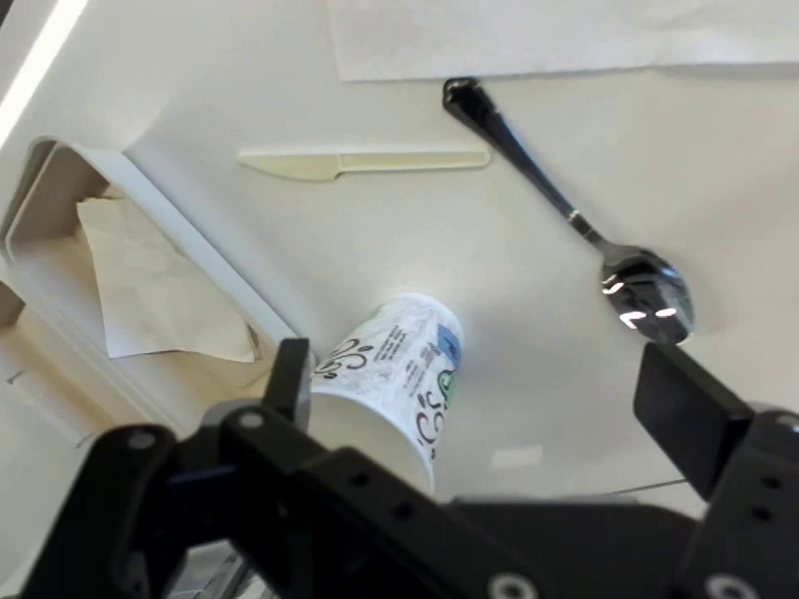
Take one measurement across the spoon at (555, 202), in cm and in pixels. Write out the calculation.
Real span: about 16.5 cm
Opposite edges: (443, 90), (688, 335)
Span in pixels = sqrt((688 - 443)^2 + (335 - 90)^2) = 346 px
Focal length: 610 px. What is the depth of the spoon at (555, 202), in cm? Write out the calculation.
Distance from the camera = focal length * real span / span in pixels = 610 * 16.5 / 346 = 29.1 cm
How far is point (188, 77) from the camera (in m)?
0.351
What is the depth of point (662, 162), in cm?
27.7
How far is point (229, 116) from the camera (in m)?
0.354
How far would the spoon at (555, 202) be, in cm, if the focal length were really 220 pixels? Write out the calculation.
Distance from the camera = focal length * real span / span in pixels = 220 * 16.5 / 346 = 10.5 cm
